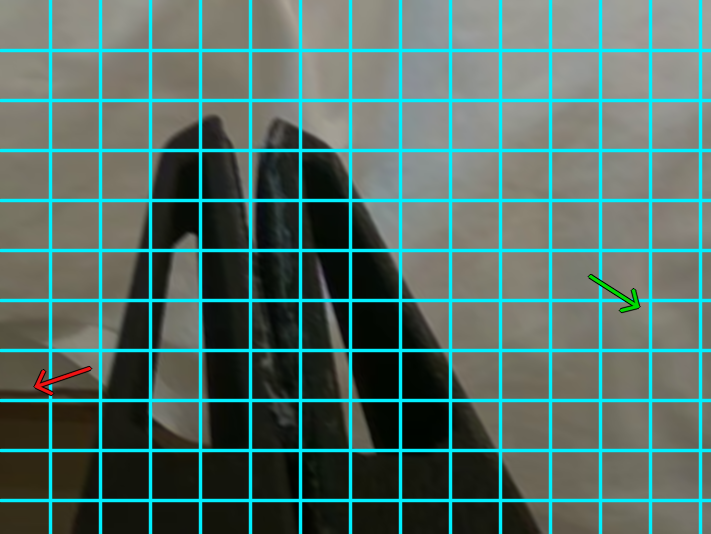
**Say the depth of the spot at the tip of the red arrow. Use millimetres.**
~464 mm

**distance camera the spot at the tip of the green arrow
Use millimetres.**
~370 mm

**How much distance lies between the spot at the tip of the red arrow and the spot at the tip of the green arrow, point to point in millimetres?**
~271 mm

